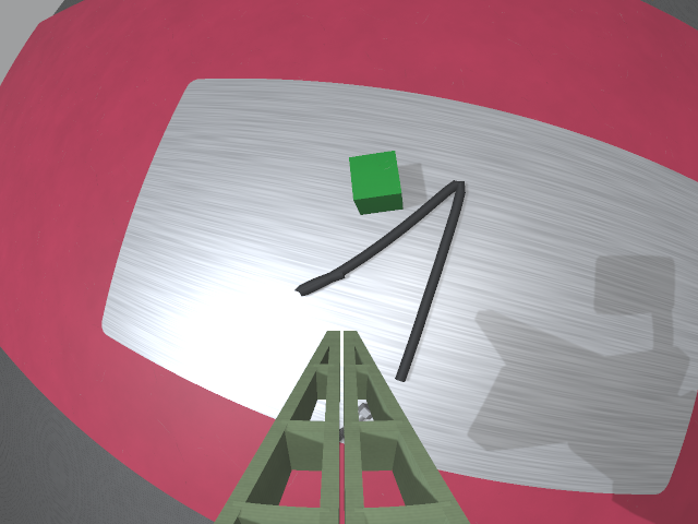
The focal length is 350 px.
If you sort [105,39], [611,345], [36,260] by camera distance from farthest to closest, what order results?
[105,39] → [36,260] → [611,345]

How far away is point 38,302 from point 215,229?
25.2cm

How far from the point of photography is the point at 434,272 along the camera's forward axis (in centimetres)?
20.8

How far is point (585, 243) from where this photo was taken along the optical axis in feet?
0.651

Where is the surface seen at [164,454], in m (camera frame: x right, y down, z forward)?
(-0.146, 0.152, 0.224)

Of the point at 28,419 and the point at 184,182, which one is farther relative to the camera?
the point at 28,419

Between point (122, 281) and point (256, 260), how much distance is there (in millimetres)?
132

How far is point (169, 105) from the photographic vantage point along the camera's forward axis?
0.286 metres

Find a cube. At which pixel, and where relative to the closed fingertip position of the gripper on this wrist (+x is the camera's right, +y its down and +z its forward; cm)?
(375, 182), offset (1.8, -7.0, 9.4)

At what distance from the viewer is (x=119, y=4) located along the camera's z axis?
1.211 feet

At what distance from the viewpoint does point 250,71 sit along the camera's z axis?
0.898 feet

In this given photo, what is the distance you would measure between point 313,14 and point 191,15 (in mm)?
164

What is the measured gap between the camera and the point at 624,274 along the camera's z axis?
0.621ft

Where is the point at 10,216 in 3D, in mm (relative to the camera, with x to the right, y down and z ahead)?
(-464, -62, 323)

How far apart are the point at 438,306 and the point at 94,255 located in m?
0.301

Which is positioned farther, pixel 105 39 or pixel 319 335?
pixel 105 39

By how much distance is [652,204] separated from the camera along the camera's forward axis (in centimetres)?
19.2

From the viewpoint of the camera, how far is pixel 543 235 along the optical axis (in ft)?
0.673
